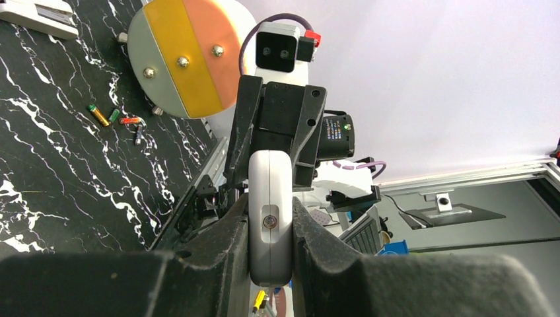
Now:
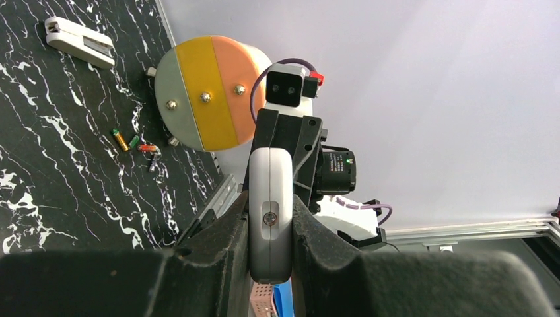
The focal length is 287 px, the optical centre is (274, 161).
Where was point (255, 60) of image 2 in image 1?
[230, 15]
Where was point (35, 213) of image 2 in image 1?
[19, 199]
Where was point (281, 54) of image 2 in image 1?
[262, 2]
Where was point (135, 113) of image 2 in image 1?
[111, 85]
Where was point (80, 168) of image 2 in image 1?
[60, 149]
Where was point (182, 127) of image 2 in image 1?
[164, 96]
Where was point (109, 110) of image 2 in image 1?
[82, 85]
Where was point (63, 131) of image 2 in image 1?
[34, 113]
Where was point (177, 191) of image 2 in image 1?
[168, 161]
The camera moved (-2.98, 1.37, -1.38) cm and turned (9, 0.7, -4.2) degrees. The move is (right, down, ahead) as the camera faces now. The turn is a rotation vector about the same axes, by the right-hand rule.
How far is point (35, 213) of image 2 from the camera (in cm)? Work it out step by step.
In image 1: (19, 199)
Lens distortion: small
Without the rotation = (19, 199) rotated by (-9, -0.7, 4.2) degrees = (1, 227)
Disparity in x = 1 − 35 = -34 px
Pixels from centre = 1 − 274 = -273 px
Depth = (focal length × move right − pixels from centre × move ahead) ÷ disparity = (287 × (-2.98) − (-273) × (-1.38)) ÷ (-34) = (-855.26 − 376.74) ÷ (-34) = -1232 ÷ (-34) = 36.2 cm
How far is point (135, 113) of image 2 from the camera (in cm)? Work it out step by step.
In image 1: (111, 85)
Lens distortion: small
Without the rotation = (111, 85) rotated by (-9, -0.7, 4.2) degrees = (116, 120)
Disparity in x = 116 − 135 = -19 px
Pixels from centre = 116 − 274 = -158 px
Depth = (focal length × move right − pixels from centre × move ahead) ÷ disparity = (287 × (-2.98) − (-158) × (-1.38)) ÷ (-19) = (-855.26 − 218.04) ÷ (-19) = -1073.3 ÷ (-19) = 56.5 cm
